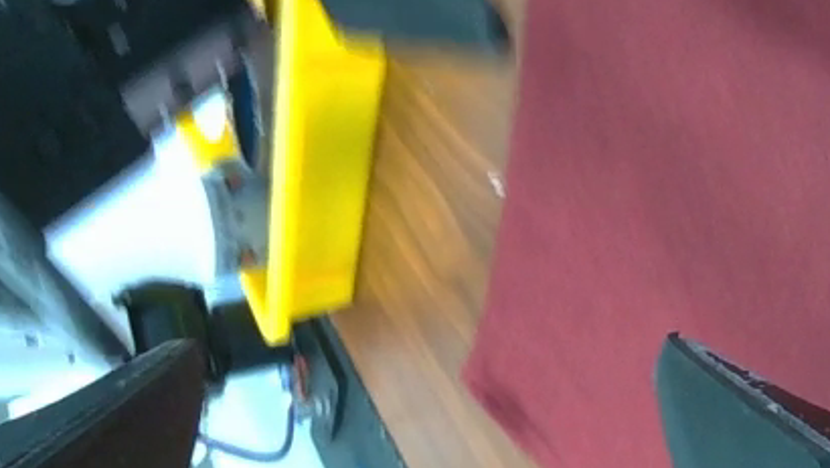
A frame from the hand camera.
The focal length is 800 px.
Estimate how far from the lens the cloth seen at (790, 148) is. Approx. 8.4 inches
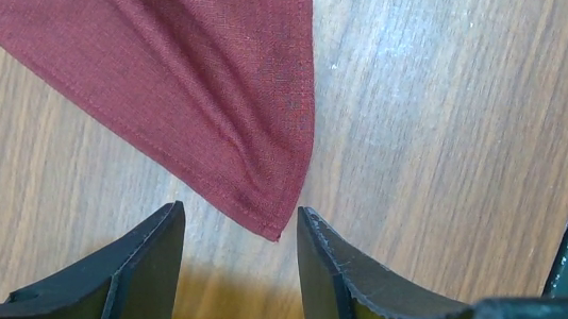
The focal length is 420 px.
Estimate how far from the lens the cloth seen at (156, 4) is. Approx. 9.2 inches
